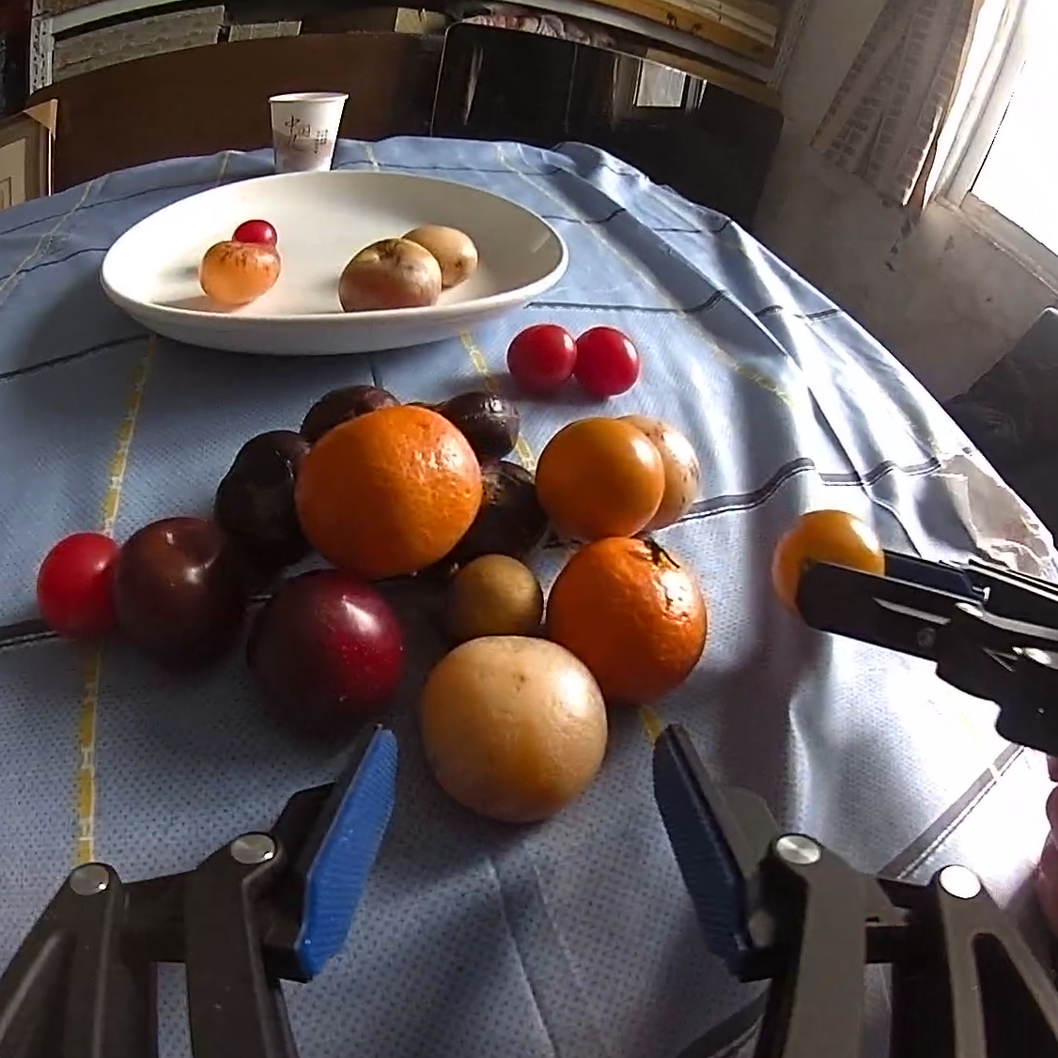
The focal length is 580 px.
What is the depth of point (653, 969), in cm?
11.1
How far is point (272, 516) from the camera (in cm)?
15.2
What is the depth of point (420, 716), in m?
0.131
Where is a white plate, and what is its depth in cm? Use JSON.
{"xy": [325, 216], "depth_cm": 31.5}
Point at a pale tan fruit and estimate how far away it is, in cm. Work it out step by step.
Location: (513, 712)
Edges: (421, 729), (607, 729)
Span in the image = 607 - 421 = 186 px
Real span: about 4.2 cm
Distance = focal length * real span / span in the image = 580 * 4.2 / 186 = 13.1 cm
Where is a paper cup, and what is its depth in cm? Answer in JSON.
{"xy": [309, 147], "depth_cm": 37.2}
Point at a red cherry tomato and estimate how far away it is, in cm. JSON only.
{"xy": [74, 576], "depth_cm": 12.1}
